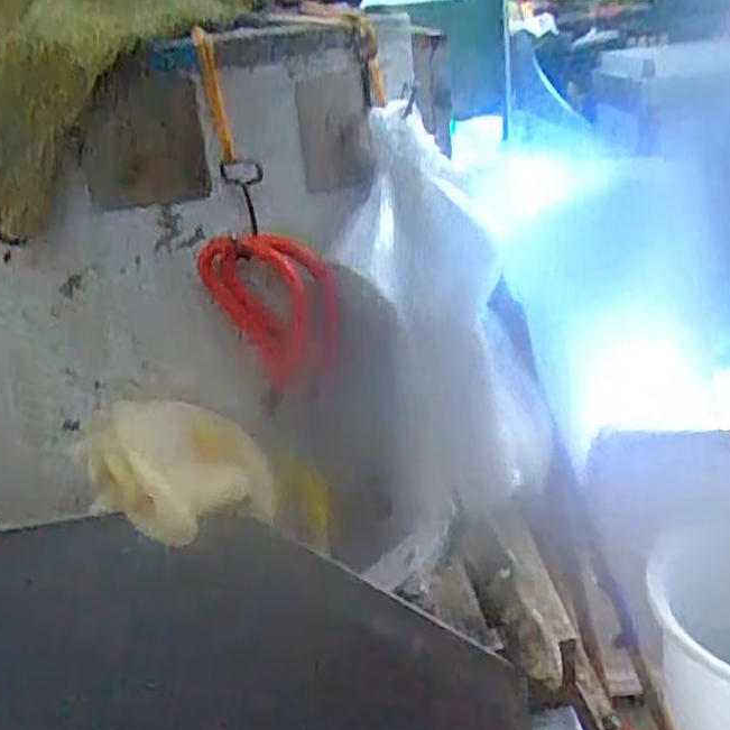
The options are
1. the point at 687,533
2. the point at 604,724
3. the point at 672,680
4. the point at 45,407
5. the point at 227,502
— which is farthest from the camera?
the point at 687,533

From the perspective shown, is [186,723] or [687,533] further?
[687,533]

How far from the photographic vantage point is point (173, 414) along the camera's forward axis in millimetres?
524

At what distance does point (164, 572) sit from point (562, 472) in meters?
0.844

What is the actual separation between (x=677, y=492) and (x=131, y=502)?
106.3 cm

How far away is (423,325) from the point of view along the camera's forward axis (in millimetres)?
778

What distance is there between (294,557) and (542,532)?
0.823 meters

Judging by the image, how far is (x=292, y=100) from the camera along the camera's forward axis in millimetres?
541

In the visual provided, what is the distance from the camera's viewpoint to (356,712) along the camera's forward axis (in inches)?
24.13

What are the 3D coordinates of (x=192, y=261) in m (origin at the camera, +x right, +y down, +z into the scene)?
(-0.106, -0.063, 0.525)

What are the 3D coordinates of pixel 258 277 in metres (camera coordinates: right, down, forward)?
(-0.067, -0.055, 0.531)

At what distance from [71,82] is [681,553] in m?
1.203

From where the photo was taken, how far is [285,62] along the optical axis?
541mm

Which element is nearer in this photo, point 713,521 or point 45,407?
point 45,407

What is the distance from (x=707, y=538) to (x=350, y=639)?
0.962 m

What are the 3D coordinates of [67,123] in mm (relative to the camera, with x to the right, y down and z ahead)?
(-165, -134, 480)

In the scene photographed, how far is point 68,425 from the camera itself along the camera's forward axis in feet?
1.826

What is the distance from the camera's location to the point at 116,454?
1.642ft

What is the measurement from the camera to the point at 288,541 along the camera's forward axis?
0.542 metres

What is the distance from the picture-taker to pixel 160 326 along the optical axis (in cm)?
54.0

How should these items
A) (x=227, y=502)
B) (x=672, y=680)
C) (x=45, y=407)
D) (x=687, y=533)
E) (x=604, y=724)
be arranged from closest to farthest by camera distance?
(x=227, y=502) < (x=45, y=407) < (x=604, y=724) < (x=672, y=680) < (x=687, y=533)

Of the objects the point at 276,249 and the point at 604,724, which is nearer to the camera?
the point at 276,249

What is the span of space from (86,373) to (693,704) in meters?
1.025
